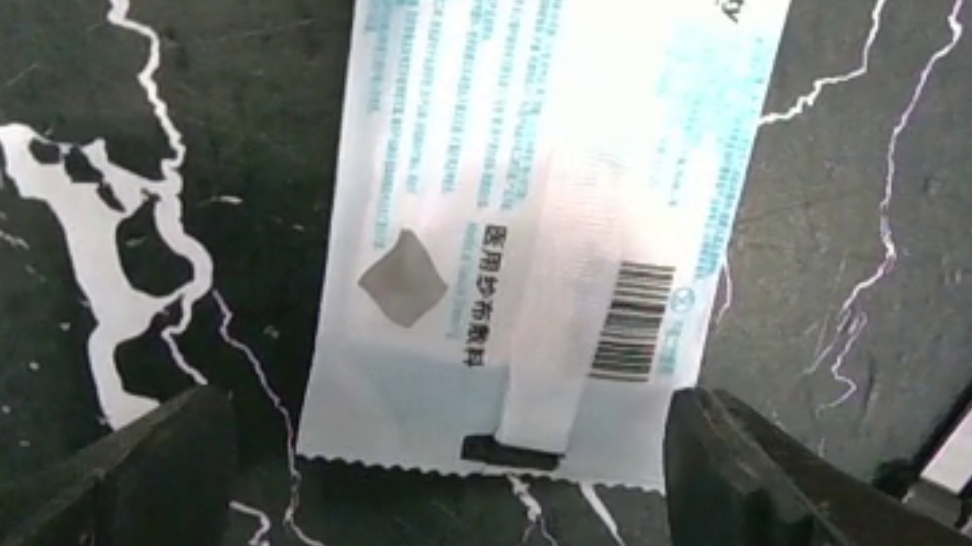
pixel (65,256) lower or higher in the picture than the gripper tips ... higher
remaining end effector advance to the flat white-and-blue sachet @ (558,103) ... 32 millimetres
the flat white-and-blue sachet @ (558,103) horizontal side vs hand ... right
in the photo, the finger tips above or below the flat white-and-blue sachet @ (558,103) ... below
